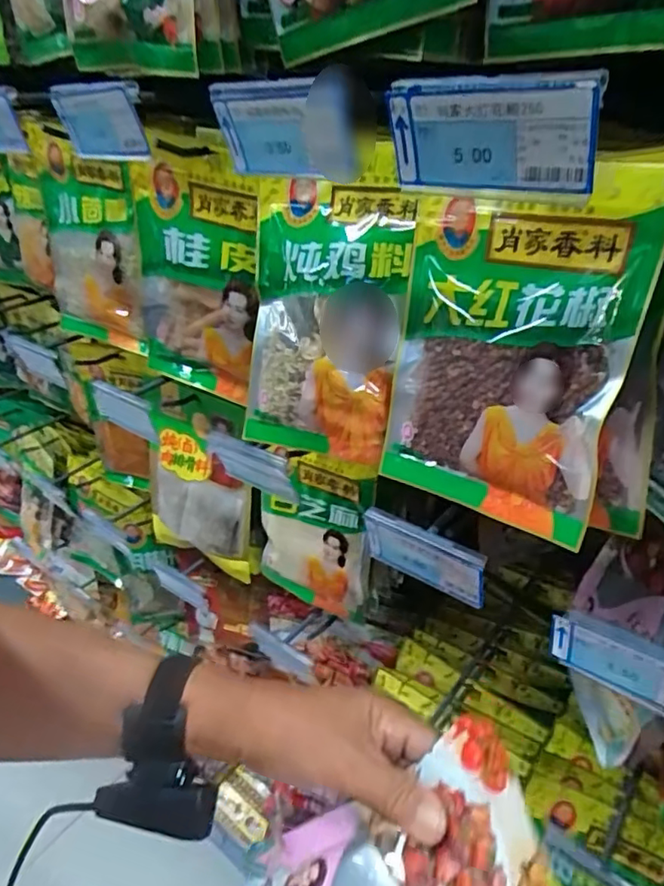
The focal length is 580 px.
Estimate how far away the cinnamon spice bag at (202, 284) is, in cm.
48.3
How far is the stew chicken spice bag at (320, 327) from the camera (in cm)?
36.8
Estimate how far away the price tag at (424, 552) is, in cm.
37.1
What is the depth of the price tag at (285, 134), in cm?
29.0
